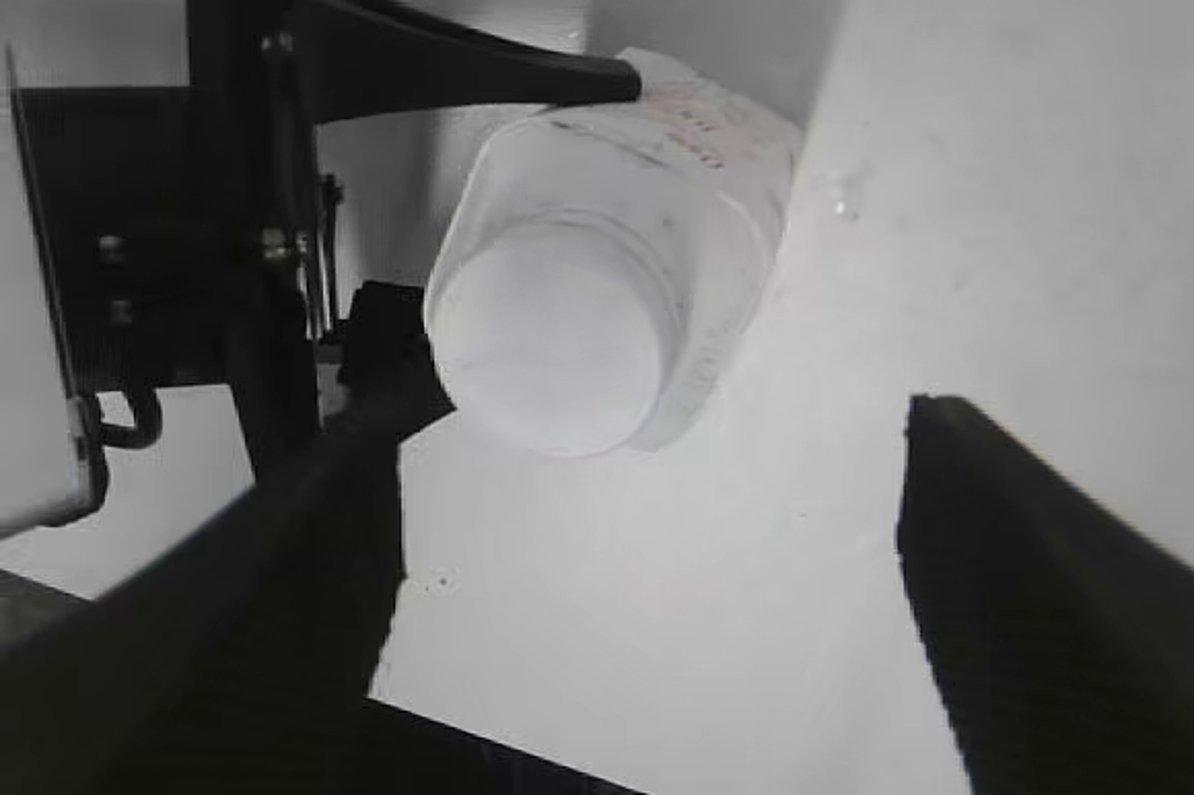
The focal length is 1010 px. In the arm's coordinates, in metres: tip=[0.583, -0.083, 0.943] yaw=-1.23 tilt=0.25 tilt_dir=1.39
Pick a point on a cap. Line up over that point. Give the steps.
Cap: pixel (552, 332)
Spot straight below the gripper: (724, 302)
Gap right in the picture: about -0.025 m
Gap up in the picture: about 0.001 m
Picture right, in the arm's axes = (cos(yaw), sin(yaw)) = (cos(-1.23), sin(-1.23)) = (0.334, -0.942)
Picture up, in the arm's axes = (-sin(yaw), cos(yaw)) = (0.942, 0.334)
Move = gap right * picture right + gap up * picture up = -0.025 * (0.334, -0.942) + 0.001 * (0.942, 0.334) = (-0.007, 0.024) m
New position = tip + move = (0.583, -0.083) + (-0.007, 0.024) = (0.576, -0.059) m
Length of the move = sqrt((-0.007)^2 + 0.024^2) = 0.025 m
Already lined up (within 0.02 m)? 0.025 >= 0.02, so no
